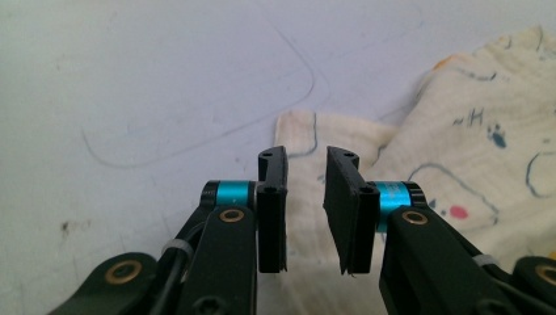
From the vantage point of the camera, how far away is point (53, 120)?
0.518 ft

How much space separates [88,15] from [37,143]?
4.57 inches

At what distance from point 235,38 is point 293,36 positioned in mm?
44

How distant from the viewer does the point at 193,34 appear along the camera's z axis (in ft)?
0.68

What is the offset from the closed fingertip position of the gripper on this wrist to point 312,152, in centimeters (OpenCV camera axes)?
(1.0, -1.0, 4.8)

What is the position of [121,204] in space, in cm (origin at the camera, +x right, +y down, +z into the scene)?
(-7.5, 2.2, 13.6)

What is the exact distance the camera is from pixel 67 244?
12.4cm

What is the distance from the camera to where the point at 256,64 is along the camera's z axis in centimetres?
19.6

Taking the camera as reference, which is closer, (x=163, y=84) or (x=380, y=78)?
(x=163, y=84)

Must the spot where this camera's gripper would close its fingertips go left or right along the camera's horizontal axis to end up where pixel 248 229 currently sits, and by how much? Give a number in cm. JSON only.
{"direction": "left", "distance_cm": 1.6}

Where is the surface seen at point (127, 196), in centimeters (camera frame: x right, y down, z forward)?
(-7.4, 1.9, 13.9)

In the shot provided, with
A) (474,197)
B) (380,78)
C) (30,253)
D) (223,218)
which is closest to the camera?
(223,218)

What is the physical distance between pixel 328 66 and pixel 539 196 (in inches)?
5.79

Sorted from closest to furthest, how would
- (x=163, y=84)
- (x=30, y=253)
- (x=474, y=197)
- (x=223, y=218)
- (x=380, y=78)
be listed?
(x=223, y=218), (x=30, y=253), (x=474, y=197), (x=163, y=84), (x=380, y=78)

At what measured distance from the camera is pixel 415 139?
16.4 centimetres

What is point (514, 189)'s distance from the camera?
6.29 inches

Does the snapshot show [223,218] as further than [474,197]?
No

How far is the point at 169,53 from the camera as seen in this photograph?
195mm

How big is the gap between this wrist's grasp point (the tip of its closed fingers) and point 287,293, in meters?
0.05

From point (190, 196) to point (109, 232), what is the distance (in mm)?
39

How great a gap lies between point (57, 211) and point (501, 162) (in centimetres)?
24.1

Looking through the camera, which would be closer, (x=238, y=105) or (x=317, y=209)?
(x=317, y=209)

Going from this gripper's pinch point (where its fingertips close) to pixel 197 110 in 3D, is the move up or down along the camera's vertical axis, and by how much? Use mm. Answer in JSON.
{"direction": "up", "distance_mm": 35}

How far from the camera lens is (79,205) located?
0.13 meters

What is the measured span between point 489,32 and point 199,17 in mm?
245

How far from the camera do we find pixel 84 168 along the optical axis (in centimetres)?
14.4

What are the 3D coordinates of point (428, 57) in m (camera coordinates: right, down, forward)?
(0.116, -0.077, 0.218)
